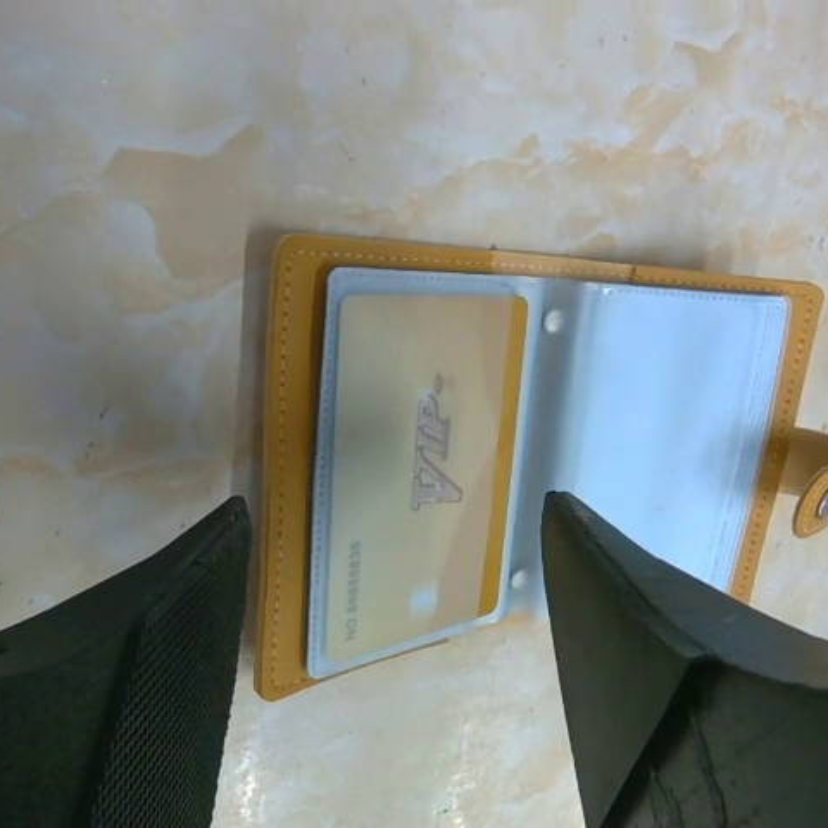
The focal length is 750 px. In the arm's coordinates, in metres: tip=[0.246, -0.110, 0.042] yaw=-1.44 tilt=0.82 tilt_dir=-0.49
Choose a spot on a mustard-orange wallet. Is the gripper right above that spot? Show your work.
Mustard-orange wallet: pixel (494, 378)
Going straight down, the gripper lands at: (346, 478)
Offset right in the image ≈ 0.042 m
Offset up in the image ≈ 0.019 m
Image right, in the arm's axes = (cos(yaw), sin(yaw)) = (cos(-1.44), sin(-1.44)) = (0.130, -0.991)
Image up, in the arm's axes = (-sin(yaw), cos(yaw)) = (0.991, 0.130)
Move = offset right * image right + offset up * image up = 0.042 * (0.130, -0.991) + 0.019 * (0.991, 0.130) = (0.024, -0.039) m
New position = tip + move = (0.246, -0.110) + (0.024, -0.039) = (0.270, -0.149) m
Distance to move = sqrt(0.024^2 + (-0.039)^2) = 0.046 m
Lined up (within 0.02 m)? 0.046 >= 0.02, so no
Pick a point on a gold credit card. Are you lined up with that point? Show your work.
Gold credit card: pixel (428, 345)
Going straight down, the gripper lands at: (346, 478)
Offset right in the image ≈ 0.022 m
Offset up in the image ≈ 0.028 m
Image right, in the arm's axes = (cos(yaw), sin(yaw)) = (cos(-1.44), sin(-1.44)) = (0.130, -0.991)
Image up, in the arm's axes = (-sin(yaw), cos(yaw)) = (0.991, 0.130)
Move = offset right * image right + offset up * image up = 0.022 * (0.130, -0.991) + 0.028 * (0.991, 0.130) = (0.031, -0.018) m
New position = tip + move = (0.246, -0.110) + (0.031, -0.018) = (0.277, -0.128) m
Distance to move = sqrt(0.031^2 + (-0.018)^2) = 0.036 m
Lined up (within 0.02 m)? 0.036 >= 0.02, so no
